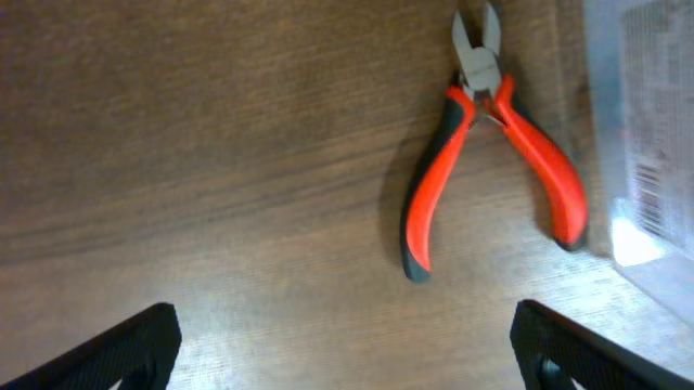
Q1. Forward distance along the gripper's axis, fingertips to the handle near (437, 161)?
[A] 22 mm
[B] 44 mm
[C] 31 mm
[D] 62 mm
A1. [D]

Q2. In order to align with the handle near (437, 161), should the arm translate left or right?
[A] right
[B] left
A2. [A]

Q3. How much do I need to move up or down, in my own frame, to center the gripper on the handle near (437, 161)?
[A] 22 mm up
[B] 22 mm down
A3. [A]

